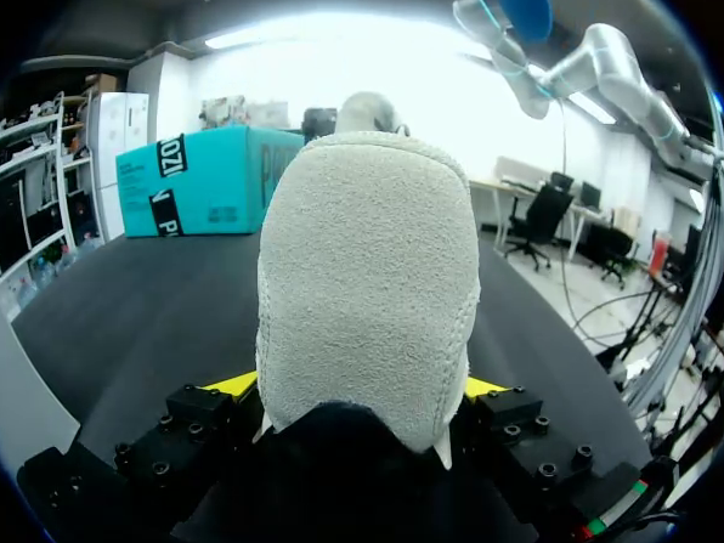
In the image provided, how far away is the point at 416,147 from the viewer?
6.3 centimetres

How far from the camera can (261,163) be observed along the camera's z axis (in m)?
0.345

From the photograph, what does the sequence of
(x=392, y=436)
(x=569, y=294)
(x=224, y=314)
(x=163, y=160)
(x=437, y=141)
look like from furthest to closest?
(x=437, y=141), (x=569, y=294), (x=163, y=160), (x=224, y=314), (x=392, y=436)

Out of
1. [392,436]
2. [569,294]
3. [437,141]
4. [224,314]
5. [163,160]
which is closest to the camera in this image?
[392,436]

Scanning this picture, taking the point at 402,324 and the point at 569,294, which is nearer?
the point at 402,324

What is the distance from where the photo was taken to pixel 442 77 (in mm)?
2377

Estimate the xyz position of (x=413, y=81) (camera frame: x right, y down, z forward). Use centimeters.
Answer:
(63.2, -228.3, 242.7)

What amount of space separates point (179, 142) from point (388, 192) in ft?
1.230

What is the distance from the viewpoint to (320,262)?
2.46 inches

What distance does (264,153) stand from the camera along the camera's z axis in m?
0.349

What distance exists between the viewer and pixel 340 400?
61 millimetres

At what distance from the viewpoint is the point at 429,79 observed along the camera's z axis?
2405 mm

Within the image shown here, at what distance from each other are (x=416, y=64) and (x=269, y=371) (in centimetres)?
346.2

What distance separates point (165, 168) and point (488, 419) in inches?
17.47

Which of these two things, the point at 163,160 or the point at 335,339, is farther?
the point at 163,160

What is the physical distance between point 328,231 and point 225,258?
0.258m

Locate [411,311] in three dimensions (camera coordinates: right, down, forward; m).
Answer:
(0.012, 0.010, 0.061)

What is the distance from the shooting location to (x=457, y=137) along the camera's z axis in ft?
8.987

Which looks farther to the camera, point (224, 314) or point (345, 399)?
point (224, 314)

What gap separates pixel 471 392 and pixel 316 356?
0.058m

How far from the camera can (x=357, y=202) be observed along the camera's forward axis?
0.061 meters

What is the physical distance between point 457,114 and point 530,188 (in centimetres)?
142.0

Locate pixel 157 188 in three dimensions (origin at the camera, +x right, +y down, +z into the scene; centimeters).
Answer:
(-31.8, -13.2, 29.1)
